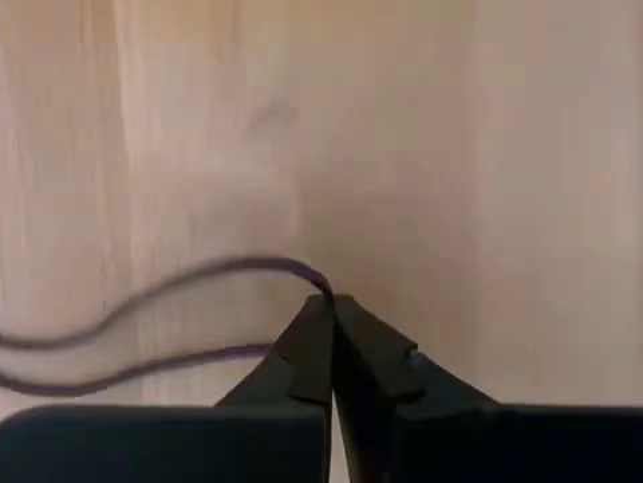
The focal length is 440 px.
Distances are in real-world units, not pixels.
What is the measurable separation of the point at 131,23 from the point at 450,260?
0.345 ft

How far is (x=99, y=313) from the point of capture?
0.375 feet

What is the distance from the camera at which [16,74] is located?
0.359ft

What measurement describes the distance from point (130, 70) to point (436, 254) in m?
0.09

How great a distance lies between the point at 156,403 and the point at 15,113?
8.7 cm

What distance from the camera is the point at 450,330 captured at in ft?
0.39

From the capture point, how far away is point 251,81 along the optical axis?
0.371 ft

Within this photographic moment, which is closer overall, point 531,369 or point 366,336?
point 366,336

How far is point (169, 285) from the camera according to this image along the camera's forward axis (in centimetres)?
11.5

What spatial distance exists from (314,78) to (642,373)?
119 mm

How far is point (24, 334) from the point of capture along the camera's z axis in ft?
0.37

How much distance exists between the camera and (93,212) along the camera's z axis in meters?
0.11

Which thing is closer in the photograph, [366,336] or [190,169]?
[366,336]

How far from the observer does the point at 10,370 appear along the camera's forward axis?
0.373 feet

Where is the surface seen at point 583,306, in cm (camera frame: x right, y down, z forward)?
(7.1, 1.8, 12.1)

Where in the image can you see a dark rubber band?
(59, 342)

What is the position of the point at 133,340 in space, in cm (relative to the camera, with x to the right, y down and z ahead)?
(-5.2, 2.7, 11.5)
